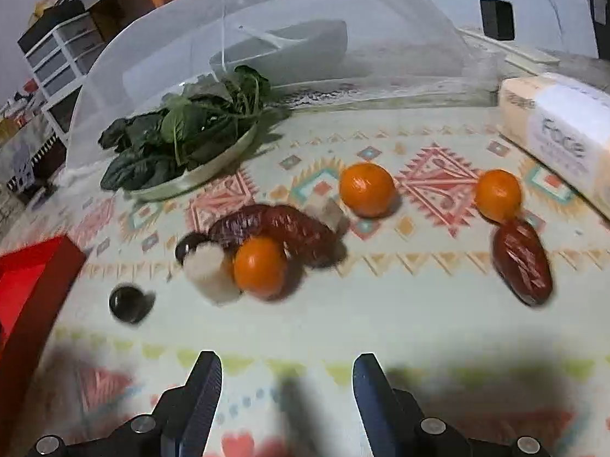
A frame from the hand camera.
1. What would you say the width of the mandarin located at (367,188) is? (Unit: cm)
3.6 centimetres.
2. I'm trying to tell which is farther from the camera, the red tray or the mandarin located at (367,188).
The red tray.
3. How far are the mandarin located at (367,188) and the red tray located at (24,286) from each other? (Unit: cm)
39.6 centimetres.
